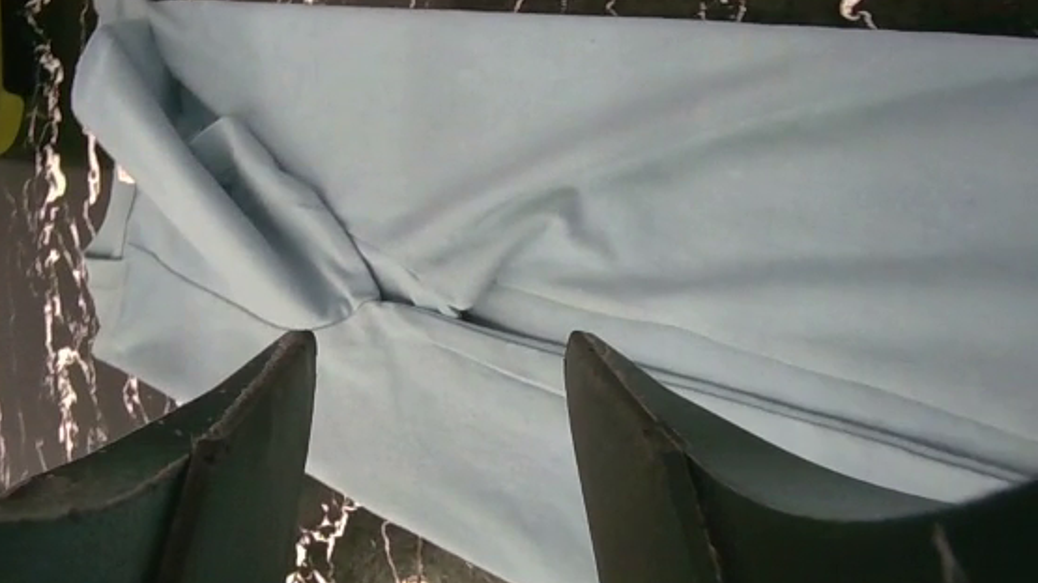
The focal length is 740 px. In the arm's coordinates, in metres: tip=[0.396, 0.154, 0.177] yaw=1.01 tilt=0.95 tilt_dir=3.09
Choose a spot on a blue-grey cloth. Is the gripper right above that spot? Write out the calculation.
Blue-grey cloth: pixel (786, 213)
Going straight down, the gripper lands at: (680, 270)
Error right in the image: about 0.038 m
Error up in the image: about 0.023 m
Image right, in the arm's axes = (cos(yaw), sin(yaw)) = (cos(1.01), sin(1.01)) = (0.532, 0.847)
Image up, in the arm's axes = (-sin(yaw), cos(yaw)) = (-0.847, 0.532)
Move = error right * image right + error up * image up = 0.038 * (0.532, 0.847) + 0.023 * (-0.847, 0.532) = (0.001, 0.044) m
Target = tip + move = (0.396, 0.154) + (0.001, 0.044) = (0.397, 0.198) m
Distance to move = sqrt(0.001^2 + 0.044^2) = 0.044 m
Lined up (within 0.02 m)? 0.044 >= 0.02, so no
